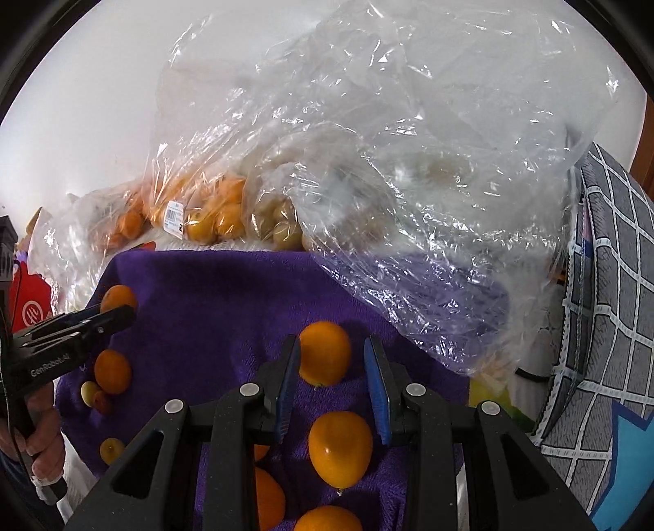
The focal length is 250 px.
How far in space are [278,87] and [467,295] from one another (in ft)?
0.72

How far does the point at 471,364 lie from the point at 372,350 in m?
0.05

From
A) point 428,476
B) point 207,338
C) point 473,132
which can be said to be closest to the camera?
point 428,476

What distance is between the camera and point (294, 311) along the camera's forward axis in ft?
0.56

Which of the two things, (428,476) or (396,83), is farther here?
(396,83)

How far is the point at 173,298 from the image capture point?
7.78 inches

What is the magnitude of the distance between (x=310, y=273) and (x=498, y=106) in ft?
0.45

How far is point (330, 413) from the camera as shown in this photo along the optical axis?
0.366 feet

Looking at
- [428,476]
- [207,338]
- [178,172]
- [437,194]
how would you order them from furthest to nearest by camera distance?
[178,172] > [207,338] > [437,194] > [428,476]

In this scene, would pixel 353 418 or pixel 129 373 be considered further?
pixel 129 373

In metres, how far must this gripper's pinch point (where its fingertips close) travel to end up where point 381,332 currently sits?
0.03

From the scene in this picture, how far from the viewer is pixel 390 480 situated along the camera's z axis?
0.10 metres

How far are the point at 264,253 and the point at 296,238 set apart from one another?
0.105 feet

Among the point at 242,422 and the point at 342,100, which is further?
the point at 342,100

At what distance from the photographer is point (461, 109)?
0.09 meters

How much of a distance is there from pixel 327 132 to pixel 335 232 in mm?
76

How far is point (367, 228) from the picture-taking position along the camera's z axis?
0.509 feet

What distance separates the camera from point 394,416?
0.221ft

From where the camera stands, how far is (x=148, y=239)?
273 millimetres

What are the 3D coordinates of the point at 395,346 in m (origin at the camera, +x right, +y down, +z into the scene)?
(0.036, 0.038, 0.135)

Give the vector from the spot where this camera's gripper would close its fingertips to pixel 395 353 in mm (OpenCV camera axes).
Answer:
(34, 6, 5)

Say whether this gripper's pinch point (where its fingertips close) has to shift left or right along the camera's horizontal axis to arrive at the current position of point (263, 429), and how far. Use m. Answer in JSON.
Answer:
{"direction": "left", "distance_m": 0.022}

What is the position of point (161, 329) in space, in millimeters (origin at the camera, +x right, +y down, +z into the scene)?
(-150, 45, 182)

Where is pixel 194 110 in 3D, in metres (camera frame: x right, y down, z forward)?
(-0.152, -0.185, 0.203)

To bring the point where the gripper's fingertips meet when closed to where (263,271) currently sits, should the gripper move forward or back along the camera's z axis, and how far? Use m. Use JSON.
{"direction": "forward", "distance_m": 0.036}

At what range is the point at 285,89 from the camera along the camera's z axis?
6.64 inches

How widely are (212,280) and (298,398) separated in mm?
111
